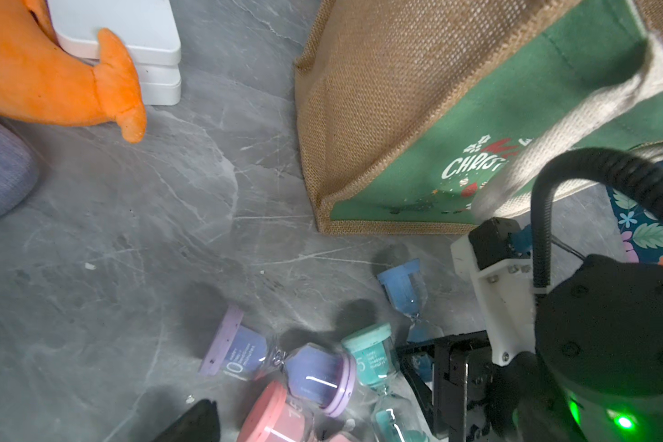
L/R offset to the orange plush @ (15, 75) from the tips?
(1) left by 7.7 inches
(2) right by 7.7 inches
(1)

Approach-axis distance from fingertips to the orange plush @ (15, 75), please.
(1) 2.8 inches
(2) 1.6 inches
(3) 8.8 inches
(4) 5.0 inches
(4)

In this wrist-cam shot, should you move up or down to point straight at the orange plush @ (15, 75)?
(1) up
(2) down
(1)

